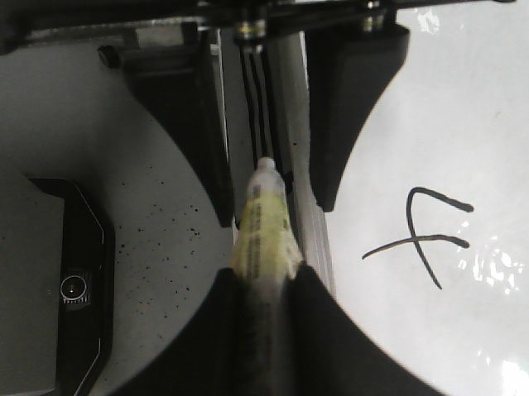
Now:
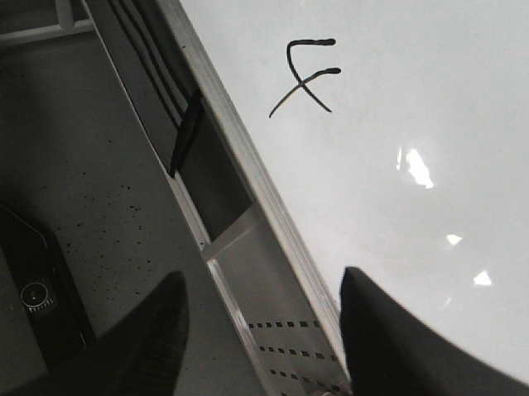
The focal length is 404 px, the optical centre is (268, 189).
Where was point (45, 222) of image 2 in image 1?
[111, 217]
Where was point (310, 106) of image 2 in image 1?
[417, 269]
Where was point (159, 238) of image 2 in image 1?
[205, 269]
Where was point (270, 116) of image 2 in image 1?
[363, 258]
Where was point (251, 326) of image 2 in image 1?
out of view
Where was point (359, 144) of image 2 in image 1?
[465, 345]
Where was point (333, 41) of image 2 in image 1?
[470, 208]
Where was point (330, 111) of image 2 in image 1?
[440, 287]
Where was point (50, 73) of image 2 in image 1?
hidden
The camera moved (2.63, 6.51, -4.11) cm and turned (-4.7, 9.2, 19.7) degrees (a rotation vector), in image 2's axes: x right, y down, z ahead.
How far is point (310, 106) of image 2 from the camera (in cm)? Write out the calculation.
Match in image 1: (417, 269)
Lens distortion: small
Corrected for the turn = (417, 269) rotated by (4.7, -9.2, -19.7) degrees = (359, 192)
Shift in y = 192 − 106 = 86 px
Pixels from centre = 192 − 189 = 3 px
Depth = (focal length × move down − pixels from centre × move ahead) ÷ shift = (404 × 6.51 − 3 × (-4.11)) ÷ 86 = (2630.04 − (-12.33)) ÷ 86 = 2642.37 ÷ 86 = 30.7 cm
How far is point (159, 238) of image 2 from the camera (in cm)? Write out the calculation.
Match in image 1: (205, 269)
Lens distortion: small
Corrected for the turn = (205, 269) rotated by (4.7, -9.2, -19.7) degrees = (165, 266)
Shift in y = 266 − 238 = 28 px
Pixels from centre = 266 − 189 = 77 px
Depth = (focal length × move down − pixels from centre × move ahead) ÷ shift = (404 × 6.51 − 77 × (-4.11)) ÷ 28 = (2630.04 − (-316.47)) ÷ 28 = 2946.51 ÷ 28 = 105.2 cm
